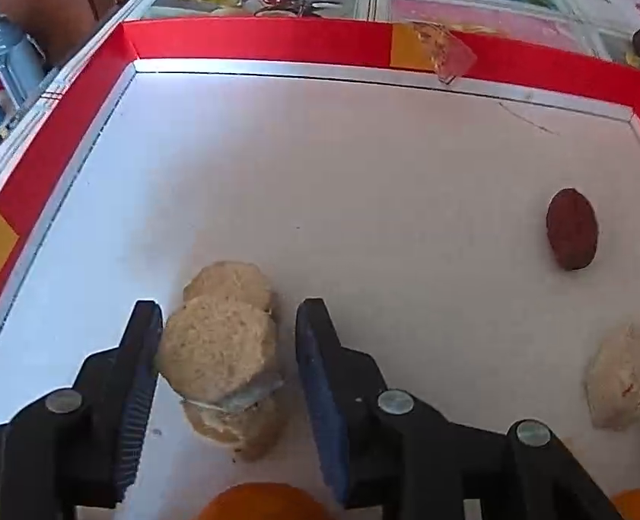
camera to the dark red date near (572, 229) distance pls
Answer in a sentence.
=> It's roughly 0.142m from the lens.
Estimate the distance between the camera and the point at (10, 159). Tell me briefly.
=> Roughly 0.162m.
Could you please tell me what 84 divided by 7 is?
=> 12
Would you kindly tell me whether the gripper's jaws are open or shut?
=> Open
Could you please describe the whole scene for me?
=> A black two-fingered gripper is reaching over a pale surface with a red border, with its fingers on either side of some round, tan, biscuit-like pieces. A dark reddish-brown oval item and a pale lumpy item lie to the right, and parts of orange objects show along the bottom edge. Some cluttered items are visible beyond the border at the top.
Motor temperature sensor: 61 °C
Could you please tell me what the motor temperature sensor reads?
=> The motor temperature sensor reads 61 °C.
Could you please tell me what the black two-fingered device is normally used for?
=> It is normally used for grasping and holding objects.
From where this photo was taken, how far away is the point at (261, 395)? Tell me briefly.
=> Close to 0.101m.
